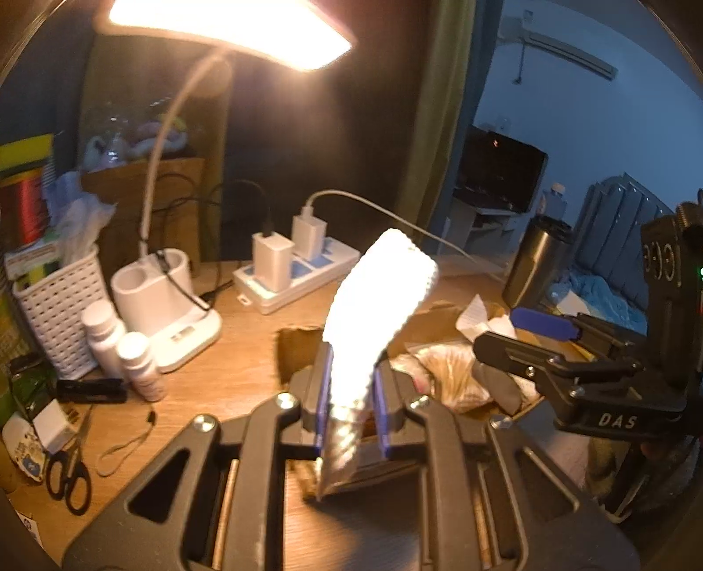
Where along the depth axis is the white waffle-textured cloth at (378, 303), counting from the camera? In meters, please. Looks like 0.114 m.
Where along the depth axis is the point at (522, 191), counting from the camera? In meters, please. Looks like 1.406 m.
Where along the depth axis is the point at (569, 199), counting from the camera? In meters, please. Looks like 1.424 m.
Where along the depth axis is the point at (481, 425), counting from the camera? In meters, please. Looks like 0.070 m.
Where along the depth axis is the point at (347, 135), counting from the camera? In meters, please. Looks like 0.684 m.
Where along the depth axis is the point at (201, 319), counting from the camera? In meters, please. Looks like 0.260 m.
